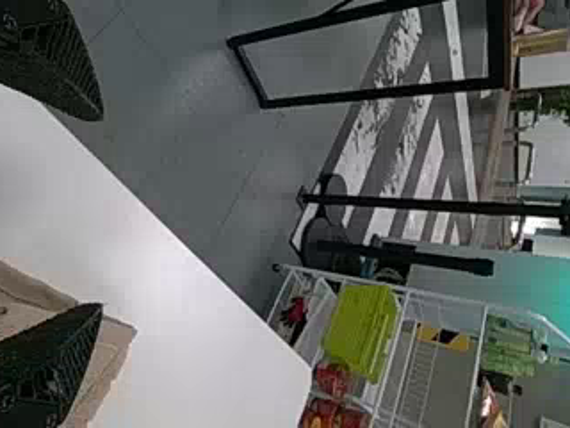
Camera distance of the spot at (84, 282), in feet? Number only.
0.9
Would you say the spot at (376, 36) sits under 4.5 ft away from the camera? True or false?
false
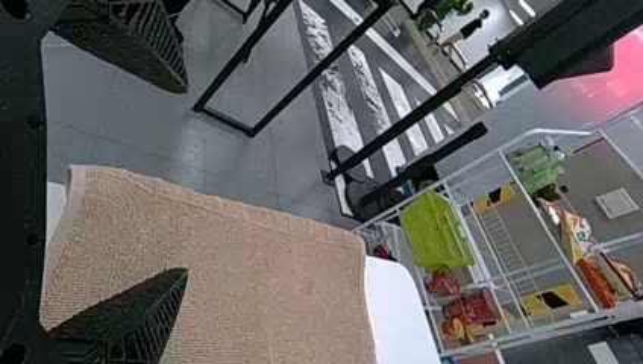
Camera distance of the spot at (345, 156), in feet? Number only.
7.6
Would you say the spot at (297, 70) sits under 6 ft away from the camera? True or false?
false
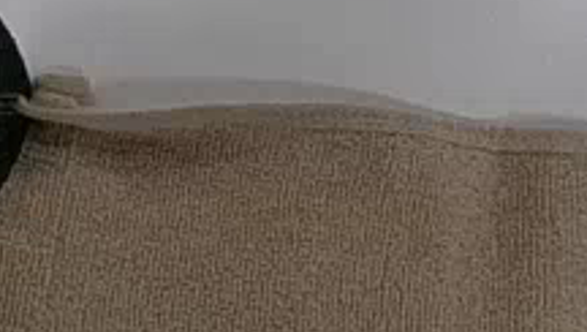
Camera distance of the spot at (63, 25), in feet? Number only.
0.6
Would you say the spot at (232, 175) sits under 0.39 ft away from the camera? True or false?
false
